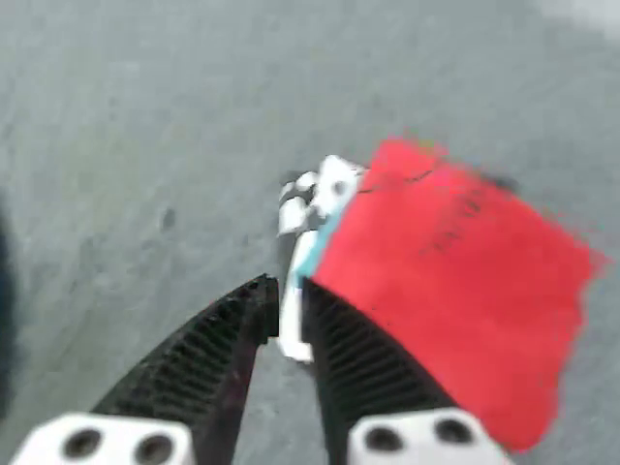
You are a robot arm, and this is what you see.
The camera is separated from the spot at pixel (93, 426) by 7.3 centimeters.
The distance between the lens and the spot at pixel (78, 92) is 31.8 centimeters.
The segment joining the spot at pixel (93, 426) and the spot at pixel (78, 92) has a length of 30.5 centimeters.
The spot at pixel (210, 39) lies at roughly 32.8 centimeters from the camera.
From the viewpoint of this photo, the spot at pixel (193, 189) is 31.6 centimeters away.
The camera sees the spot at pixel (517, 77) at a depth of 33.8 centimeters.
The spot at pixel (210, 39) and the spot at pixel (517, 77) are 23.4 centimeters apart.
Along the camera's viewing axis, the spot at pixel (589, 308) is 32.2 centimeters out.
